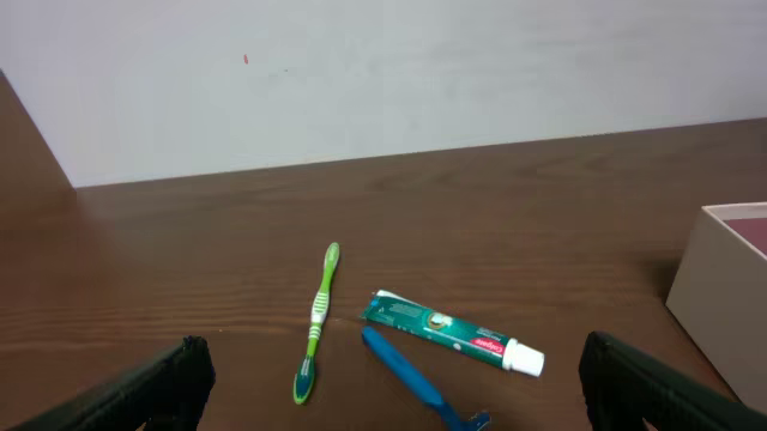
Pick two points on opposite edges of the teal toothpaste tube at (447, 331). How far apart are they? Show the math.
Actual size ≈ 14.0 cm
Edge pixels: (370, 303), (541, 365)
Size in pixels = √((541 - 370)² + (365 - 303)²) = 182 px
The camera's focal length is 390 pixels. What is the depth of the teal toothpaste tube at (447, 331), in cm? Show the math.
Distance from the camera = focal length × actual size / size in pixels = 390 × 14.0 / 182 = 30.0 cm
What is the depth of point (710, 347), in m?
0.254
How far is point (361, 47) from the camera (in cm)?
52.3
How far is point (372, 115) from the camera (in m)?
0.576
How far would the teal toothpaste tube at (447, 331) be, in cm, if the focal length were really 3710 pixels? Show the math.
Distance from the camera = focal length × actual size / size in pixels = 3710 × 14.0 / 182 = 285.4 cm
